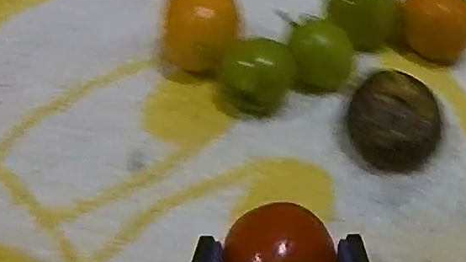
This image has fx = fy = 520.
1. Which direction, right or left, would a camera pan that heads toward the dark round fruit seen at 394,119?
Right
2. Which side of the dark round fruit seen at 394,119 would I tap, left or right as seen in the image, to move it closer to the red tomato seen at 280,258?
Right
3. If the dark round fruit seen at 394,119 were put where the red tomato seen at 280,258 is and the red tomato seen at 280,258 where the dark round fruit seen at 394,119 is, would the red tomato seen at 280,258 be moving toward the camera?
No
